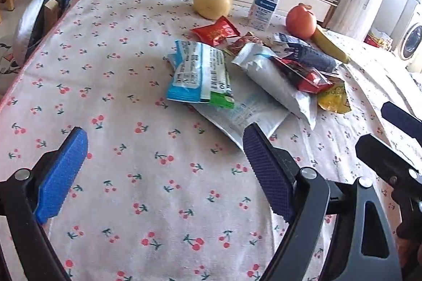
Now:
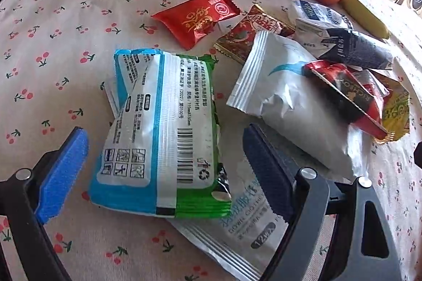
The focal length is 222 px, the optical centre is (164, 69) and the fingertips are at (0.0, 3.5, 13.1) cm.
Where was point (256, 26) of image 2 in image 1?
[248, 41]
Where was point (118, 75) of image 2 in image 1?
[177, 51]
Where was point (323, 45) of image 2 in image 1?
[285, 52]
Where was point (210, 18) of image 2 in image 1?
[223, 35]
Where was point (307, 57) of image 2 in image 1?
[273, 54]
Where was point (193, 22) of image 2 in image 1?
[213, 35]
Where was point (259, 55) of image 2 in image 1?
[247, 49]
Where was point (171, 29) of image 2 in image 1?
[201, 37]
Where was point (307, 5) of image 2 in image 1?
[283, 36]
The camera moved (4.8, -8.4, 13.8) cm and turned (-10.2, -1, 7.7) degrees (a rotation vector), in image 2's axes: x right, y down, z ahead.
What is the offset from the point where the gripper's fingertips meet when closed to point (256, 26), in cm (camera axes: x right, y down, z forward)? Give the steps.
In image 1: (248, 41)
Lens distortion: small
With the camera's turn undone = (248, 41) rotated by (10.2, 1, -7.7) degrees = (249, -13)
Disparity in y = -13 - 26 = -39 px
Pixels from centre = -13 - 69 = -82 px
Depth = (focal length * move down - pixels from centre * move ahead) / disparity = (222 * (-8.4) - (-82) * 13.8) / (-39) = (-1864.8 - (-1131.6)) / (-39) = -733.2 / (-39) = 18.8 cm
Right of the camera ≈ 8.4 cm
Down from the camera ≈ -3.9 cm
Offset = (right, down, depth) - fingertips = (8.4, -3.9, 18.8) - (0.0, 3.5, 13.1) = (8.4, -7.4, 5.7) cm
Between the fingers? no
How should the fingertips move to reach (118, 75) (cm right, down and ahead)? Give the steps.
In image 1: (177, 51)
Lens distortion: small
With the camera's turn undone = (177, 51) rotated by (10.2, 1, -7.7) degrees = (176, 8)
Disparity in y = 8 - 75 = -67 px
Pixels from centre = 8 - 69 = -61 px
Depth = (focal length * move down - pixels from centre * move ahead) / disparity = (222 * (-8.4) - (-61) * 13.8) / (-67) = (-1864.8 - (-841.8)) / (-67) = -1023 / (-67) = 15.3 cm
Right of the camera = (x - centre x) * depth / focal length = (118 - 164) * 15.3 / 222 = -3.2 cm
Down from the camera = (y - centre y) * depth / focal length = (75 - 69) * 15.3 / 222 = 0.4 cm
Offset = (right, down, depth) - fingertips = (-3.2, 0.4, 15.3) - (0.0, 3.5, 13.1) = (-3.2, -3.1, 2.2) cm
Between the fingers? no
